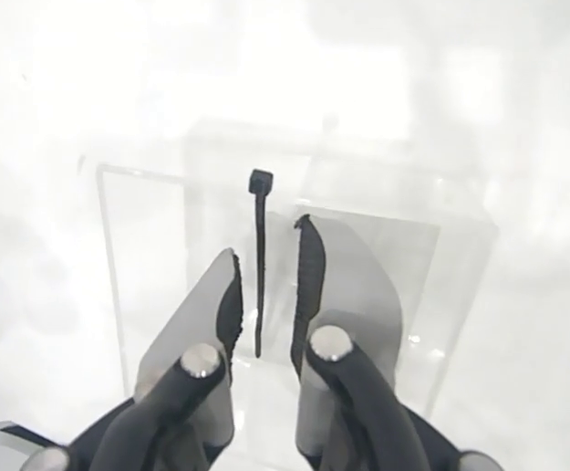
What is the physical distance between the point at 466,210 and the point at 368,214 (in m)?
0.028

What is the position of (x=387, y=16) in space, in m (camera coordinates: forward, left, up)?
(0.109, -0.027, 0.055)

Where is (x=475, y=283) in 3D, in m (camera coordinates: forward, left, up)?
(0.129, -0.060, -0.015)

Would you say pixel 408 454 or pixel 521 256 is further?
pixel 521 256

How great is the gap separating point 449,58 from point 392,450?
9.5 centimetres

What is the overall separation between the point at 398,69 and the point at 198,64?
0.190 ft

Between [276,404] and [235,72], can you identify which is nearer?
[235,72]

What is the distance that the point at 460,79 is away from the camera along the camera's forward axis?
11.0 cm

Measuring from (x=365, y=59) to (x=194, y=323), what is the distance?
8.2 centimetres

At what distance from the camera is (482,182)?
0.386ft

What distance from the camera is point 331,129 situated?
0.123 meters

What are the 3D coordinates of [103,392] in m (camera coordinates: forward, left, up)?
(0.199, 0.090, -0.079)

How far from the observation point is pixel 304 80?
12.0 cm

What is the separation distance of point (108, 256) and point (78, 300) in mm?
32

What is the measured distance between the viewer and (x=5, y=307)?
194 mm

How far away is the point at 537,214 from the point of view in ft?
0.384

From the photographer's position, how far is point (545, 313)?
4.98 inches

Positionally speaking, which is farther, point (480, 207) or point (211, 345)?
point (480, 207)

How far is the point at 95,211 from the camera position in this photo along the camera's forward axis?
0.516 feet

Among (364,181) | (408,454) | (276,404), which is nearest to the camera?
(408,454)

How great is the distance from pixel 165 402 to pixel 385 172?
0.292 feet

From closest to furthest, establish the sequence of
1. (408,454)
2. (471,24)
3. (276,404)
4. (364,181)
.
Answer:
(408,454) → (471,24) → (364,181) → (276,404)

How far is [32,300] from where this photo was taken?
0.187 metres
